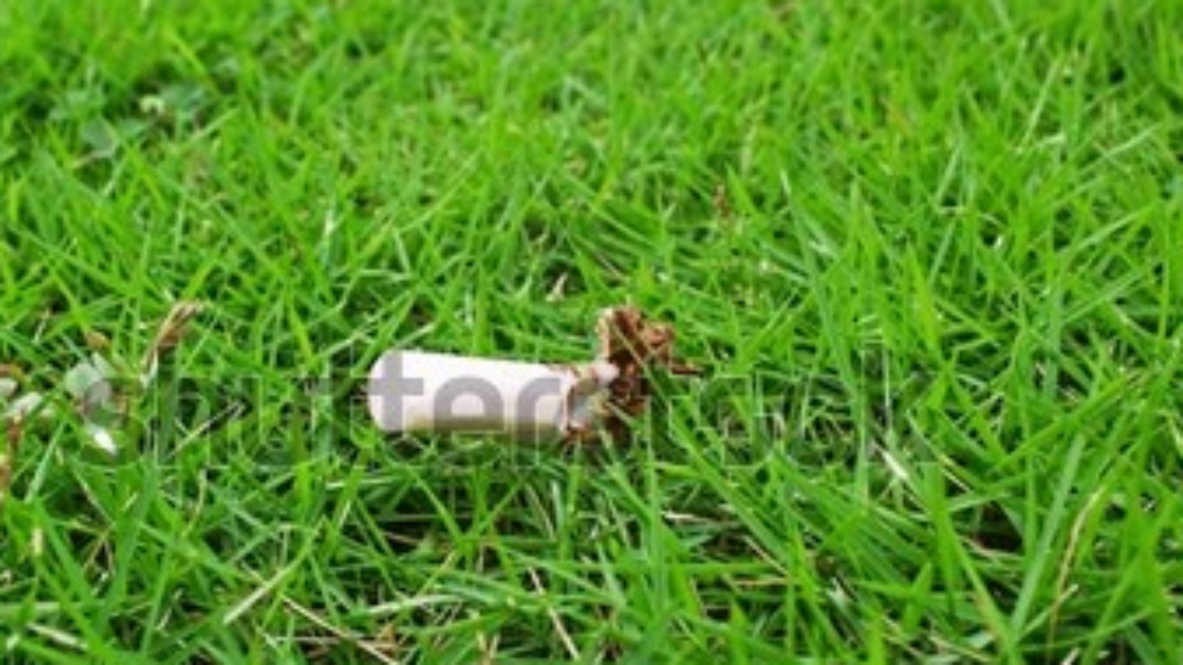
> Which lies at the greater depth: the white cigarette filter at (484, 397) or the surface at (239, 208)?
Farther: the surface at (239, 208)
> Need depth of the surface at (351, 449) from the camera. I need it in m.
Somewhere near 0.236 metres.
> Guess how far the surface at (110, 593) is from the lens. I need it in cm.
Looks like 21.5 centimetres.
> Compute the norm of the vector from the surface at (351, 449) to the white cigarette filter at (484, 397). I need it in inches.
Somewhere around 0.6 inches.
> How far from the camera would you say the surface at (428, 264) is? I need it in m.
It's 0.258 metres away.
